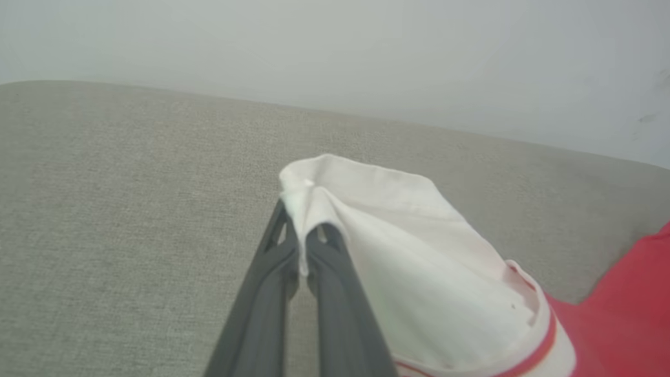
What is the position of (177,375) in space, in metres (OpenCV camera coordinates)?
(-0.079, 0.094, 0.154)

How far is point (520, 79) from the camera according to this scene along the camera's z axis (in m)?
0.598

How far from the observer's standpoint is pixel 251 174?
27.3 centimetres

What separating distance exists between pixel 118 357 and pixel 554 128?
807mm

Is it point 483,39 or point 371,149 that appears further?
point 483,39

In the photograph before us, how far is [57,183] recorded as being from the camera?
22.3 cm

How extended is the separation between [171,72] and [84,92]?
0.211 m

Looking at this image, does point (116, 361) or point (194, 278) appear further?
point (194, 278)

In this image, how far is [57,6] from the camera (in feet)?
1.456

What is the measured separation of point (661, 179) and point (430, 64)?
398 millimetres

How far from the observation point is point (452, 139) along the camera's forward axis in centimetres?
41.5

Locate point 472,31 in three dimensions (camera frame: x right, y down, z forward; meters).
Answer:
(0.233, -0.267, 0.533)

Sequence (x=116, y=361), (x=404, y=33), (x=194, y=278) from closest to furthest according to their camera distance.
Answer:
(x=116, y=361)
(x=194, y=278)
(x=404, y=33)

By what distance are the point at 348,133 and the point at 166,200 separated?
213mm

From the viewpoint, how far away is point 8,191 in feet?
0.685

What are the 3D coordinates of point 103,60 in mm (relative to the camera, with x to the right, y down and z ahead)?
(-400, -221, 504)

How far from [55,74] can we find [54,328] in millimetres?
571

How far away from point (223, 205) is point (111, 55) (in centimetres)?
46.3

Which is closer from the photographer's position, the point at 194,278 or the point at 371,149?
the point at 194,278

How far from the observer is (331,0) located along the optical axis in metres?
0.482

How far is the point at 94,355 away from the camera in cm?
15.0

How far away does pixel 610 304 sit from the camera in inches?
9.71

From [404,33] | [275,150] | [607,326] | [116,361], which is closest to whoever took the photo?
[116,361]
